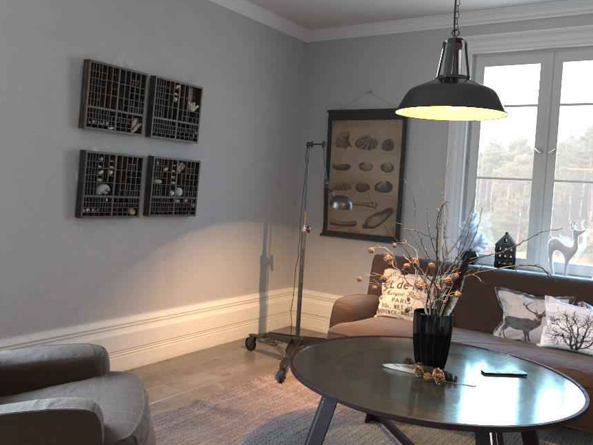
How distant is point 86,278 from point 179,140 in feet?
3.81

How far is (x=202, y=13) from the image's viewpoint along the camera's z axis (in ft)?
14.6

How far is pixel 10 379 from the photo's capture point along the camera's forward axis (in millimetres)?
2456

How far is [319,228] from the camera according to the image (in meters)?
5.59

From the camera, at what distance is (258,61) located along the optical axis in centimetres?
507

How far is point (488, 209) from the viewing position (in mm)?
4797

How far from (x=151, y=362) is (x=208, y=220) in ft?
3.74

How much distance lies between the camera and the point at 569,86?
4.46 meters

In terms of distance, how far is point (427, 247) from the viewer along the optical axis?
5.02 m

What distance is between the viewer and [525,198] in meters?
4.64

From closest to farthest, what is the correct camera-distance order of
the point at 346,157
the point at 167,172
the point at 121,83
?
the point at 121,83 < the point at 167,172 < the point at 346,157

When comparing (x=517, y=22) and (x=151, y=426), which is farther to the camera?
(x=517, y=22)

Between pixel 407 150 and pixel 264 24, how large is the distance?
160 cm

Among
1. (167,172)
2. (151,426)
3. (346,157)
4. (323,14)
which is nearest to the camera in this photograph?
(151,426)

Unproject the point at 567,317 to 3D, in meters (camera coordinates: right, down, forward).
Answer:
(1.58, 0.55, 3.60)

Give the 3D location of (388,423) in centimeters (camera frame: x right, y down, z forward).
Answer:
(48, 105, 324)

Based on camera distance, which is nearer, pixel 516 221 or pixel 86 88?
pixel 86 88

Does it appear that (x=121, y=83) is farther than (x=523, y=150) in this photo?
No

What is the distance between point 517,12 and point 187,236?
2.99 m

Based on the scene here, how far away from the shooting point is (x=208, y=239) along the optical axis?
4.73 meters

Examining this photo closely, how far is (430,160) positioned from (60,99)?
2895 mm

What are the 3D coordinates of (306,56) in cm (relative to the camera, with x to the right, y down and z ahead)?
(9, -155, 564)

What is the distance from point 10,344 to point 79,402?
166 centimetres
